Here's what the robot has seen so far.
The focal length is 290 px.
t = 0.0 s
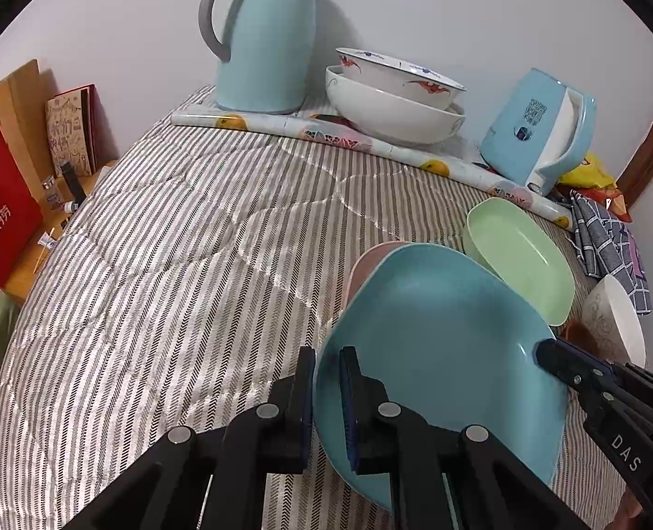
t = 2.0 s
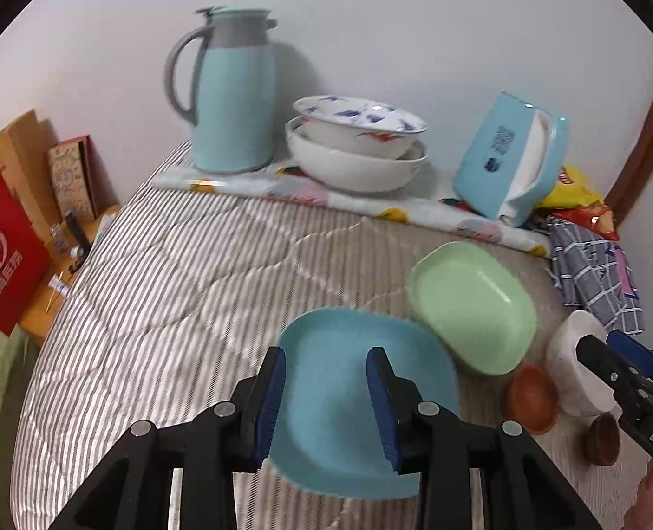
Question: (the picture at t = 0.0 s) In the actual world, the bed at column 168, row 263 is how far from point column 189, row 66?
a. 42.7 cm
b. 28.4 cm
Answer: a

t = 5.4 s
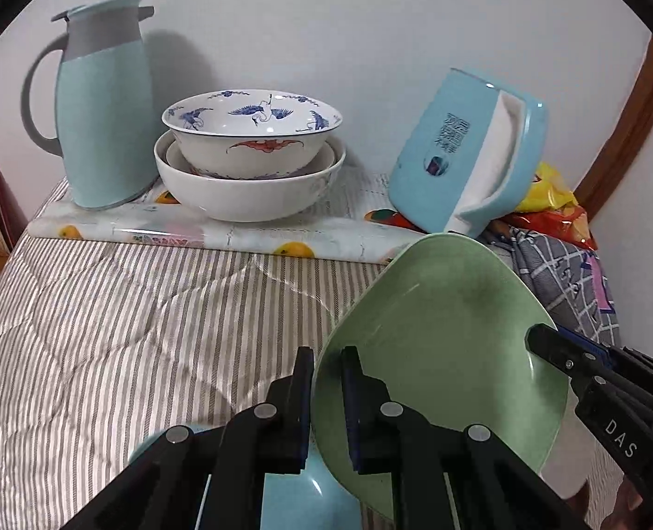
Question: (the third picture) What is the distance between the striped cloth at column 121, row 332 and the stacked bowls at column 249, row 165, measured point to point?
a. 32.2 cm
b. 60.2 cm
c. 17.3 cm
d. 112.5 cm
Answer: c

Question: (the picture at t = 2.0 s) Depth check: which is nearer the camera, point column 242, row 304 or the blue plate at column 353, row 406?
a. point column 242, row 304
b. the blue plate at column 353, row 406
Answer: b

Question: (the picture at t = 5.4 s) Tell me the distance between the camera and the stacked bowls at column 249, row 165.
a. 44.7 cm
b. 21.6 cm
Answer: b

